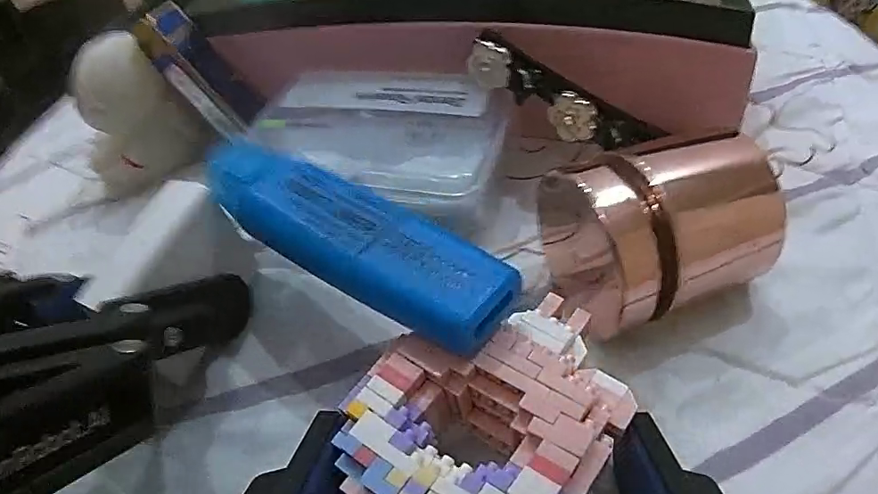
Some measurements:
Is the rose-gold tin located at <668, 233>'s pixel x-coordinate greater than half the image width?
yes
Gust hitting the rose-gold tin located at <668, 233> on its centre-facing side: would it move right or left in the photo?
right
